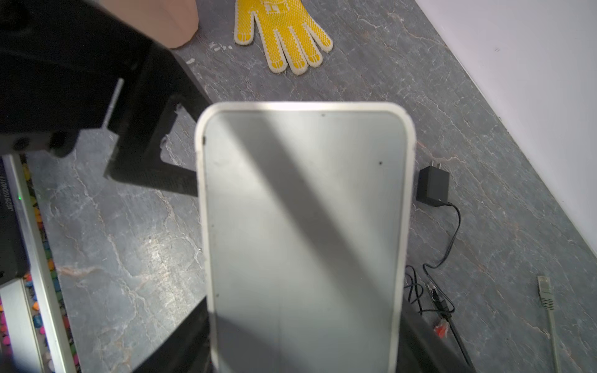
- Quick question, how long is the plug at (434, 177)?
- 6 cm
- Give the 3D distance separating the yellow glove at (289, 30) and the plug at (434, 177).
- 33 cm
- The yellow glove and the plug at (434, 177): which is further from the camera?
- the yellow glove
